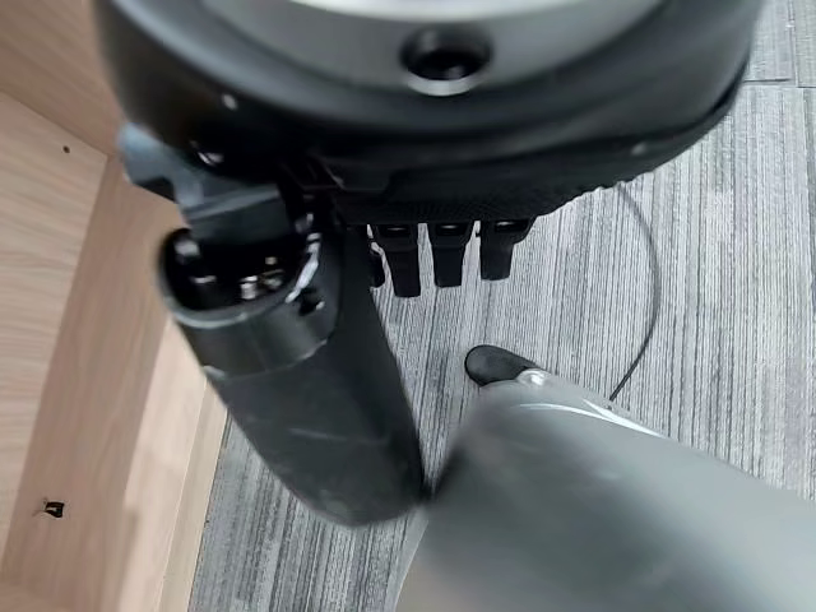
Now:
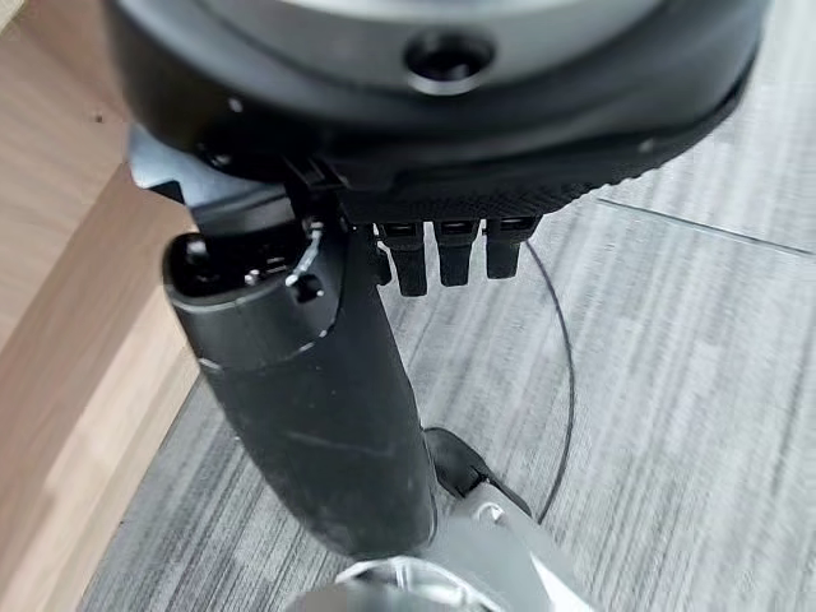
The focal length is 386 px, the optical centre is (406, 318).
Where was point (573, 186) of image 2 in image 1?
on the gripper
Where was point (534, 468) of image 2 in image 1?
[583, 355]
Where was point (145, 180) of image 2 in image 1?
on the gripper
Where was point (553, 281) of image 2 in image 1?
hidden
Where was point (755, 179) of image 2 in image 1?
hidden
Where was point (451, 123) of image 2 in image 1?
on the gripper
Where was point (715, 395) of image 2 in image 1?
[737, 237]
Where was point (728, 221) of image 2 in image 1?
hidden
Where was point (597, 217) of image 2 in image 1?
hidden
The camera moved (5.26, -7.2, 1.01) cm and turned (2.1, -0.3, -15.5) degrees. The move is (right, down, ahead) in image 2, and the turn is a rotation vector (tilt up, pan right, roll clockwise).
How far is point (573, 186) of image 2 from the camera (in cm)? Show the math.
Same point in image 1: it moves with the camera, so can't triangulate
Estimated depth: about 6.7 cm
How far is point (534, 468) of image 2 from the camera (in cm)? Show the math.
Same point in image 1: (583, 355)
Lens distortion: small
Corrected for the turn = (583, 355) rotated by (-2.1, 0.3, 15.5) degrees = (568, 416)
Parallax in y = 416 - 468 = -52 px
Pixels from centre = 416 - 318 = 98 px
Depth = (focal length * move down - pixels from centre * move ahead) / parallax = (386 * (-7.2) - 98 * 1.01) / (-52) = (-2779.2 - 98.98) / (-52) = -2878.18 / (-52) = 55.3 cm
